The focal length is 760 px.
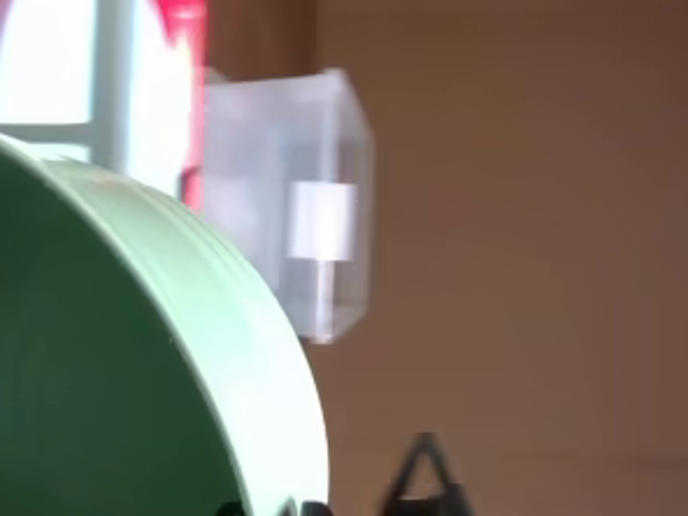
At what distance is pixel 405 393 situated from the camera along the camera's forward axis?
1.044m

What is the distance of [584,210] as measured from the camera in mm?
1012

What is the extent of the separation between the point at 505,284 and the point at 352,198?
333 mm

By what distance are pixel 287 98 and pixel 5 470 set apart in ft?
1.248

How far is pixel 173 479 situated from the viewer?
0.126m

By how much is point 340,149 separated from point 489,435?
0.483 meters

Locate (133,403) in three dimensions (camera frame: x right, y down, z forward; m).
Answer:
(-0.037, 0.025, 0.129)

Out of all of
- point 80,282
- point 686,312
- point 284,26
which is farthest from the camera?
point 686,312

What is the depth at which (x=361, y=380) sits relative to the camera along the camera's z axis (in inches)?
41.44

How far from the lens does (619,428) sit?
1.011 metres

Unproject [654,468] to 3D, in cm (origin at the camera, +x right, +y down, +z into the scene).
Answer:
(40.0, 27.4, 100.8)

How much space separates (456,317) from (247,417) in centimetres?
95.9

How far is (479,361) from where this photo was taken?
40.55 inches

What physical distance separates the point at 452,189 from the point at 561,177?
140 millimetres

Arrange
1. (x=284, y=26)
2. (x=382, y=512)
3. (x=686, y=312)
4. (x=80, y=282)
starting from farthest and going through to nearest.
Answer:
(x=686, y=312), (x=284, y=26), (x=382, y=512), (x=80, y=282)

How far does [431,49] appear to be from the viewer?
1.032 metres

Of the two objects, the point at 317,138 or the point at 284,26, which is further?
the point at 284,26

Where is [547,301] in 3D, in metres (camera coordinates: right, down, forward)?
(0.265, 0.057, 1.018)

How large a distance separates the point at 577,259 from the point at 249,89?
25.34 inches

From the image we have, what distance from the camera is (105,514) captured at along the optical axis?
0.432 ft

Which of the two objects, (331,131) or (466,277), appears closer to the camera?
(331,131)

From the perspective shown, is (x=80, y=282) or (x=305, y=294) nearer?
(x=80, y=282)

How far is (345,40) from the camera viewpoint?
3.432 feet
